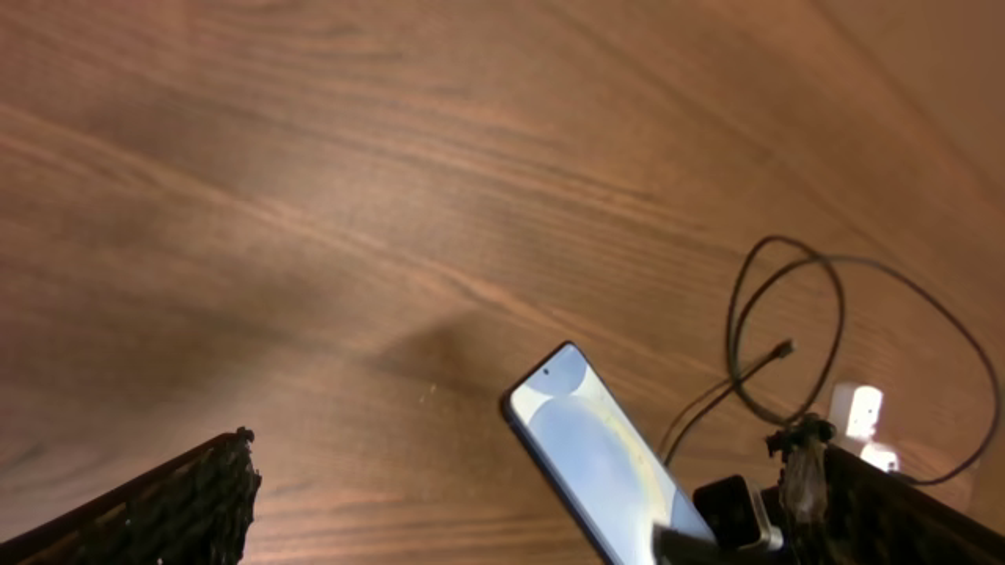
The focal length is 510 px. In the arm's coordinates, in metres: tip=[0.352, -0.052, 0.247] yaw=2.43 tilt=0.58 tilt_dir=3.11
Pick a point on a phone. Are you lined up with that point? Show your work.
Phone: at (622, 496)
Where the gripper would land: (316, 297)
Error right in the image ≈ 0.121 m
Error up in the image ≈ -0.086 m
Image right, in the arm's axes = (cos(yaw), sin(yaw)) = (cos(2.43), sin(2.43)) = (-0.757, 0.653)
Image up, in the arm's axes = (-sin(yaw), cos(yaw)) = (-0.653, -0.757)
Move = error right × image right + error up × image up = 0.121 × (-0.757, 0.653) + (-0.086) × (-0.653, -0.757) = (-0.035, 0.144) m
Goal = tip + move = (0.352, -0.052) + (-0.035, 0.144) = (0.317, 0.092) m
Length of the move = √((-0.035)² + 0.144²) = 0.148 m
Lined up (within 0.02 m)? 0.148 ≥ 0.02, so no
